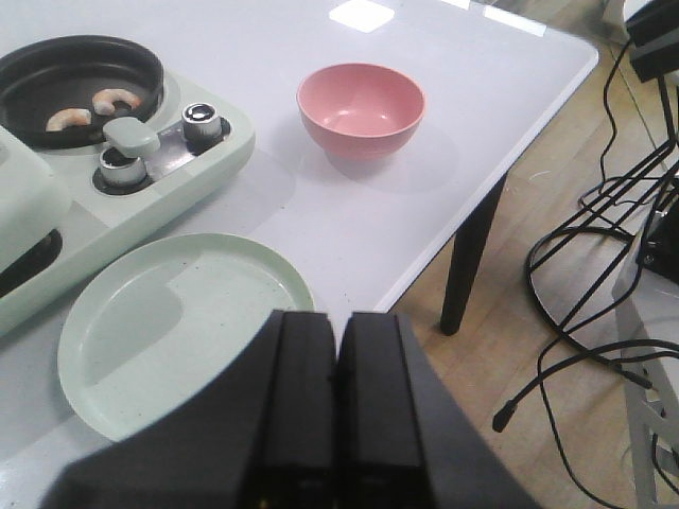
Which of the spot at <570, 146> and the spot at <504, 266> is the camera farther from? The spot at <570, 146>
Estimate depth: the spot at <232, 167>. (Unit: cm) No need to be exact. Roughly 49 cm
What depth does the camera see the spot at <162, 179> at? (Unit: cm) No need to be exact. Roughly 44 cm
